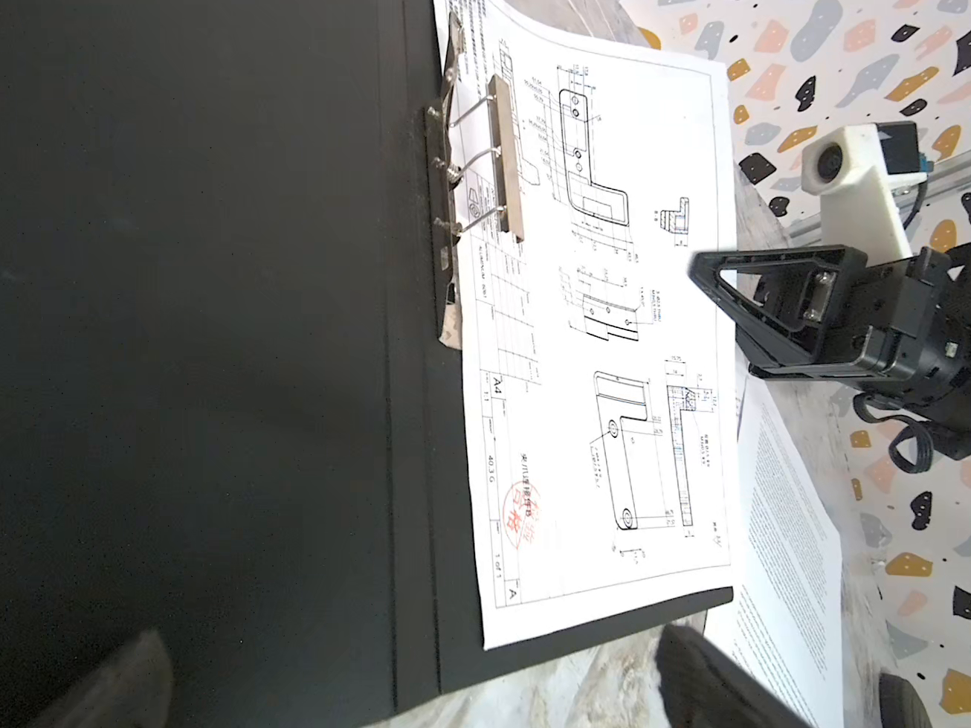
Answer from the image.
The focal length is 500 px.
> Is the metal spine clip @ (479,194) over to the left of my hand? Write 1 for yes and 0 for no.
0
> From what you can see on screen, is the metal spine clip @ (479,194) up or down from the red stamp @ (519,512)?
up
> Image-frame direction for moving the red stamp @ (519,512) into line with the gripper: left or right?
left
